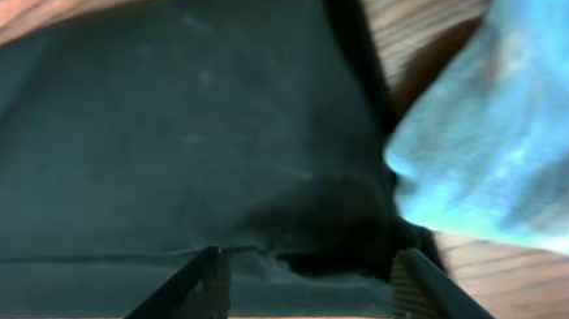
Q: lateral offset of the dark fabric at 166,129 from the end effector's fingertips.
6 centimeters to the left

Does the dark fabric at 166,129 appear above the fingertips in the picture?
yes

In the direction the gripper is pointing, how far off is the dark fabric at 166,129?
8 centimeters

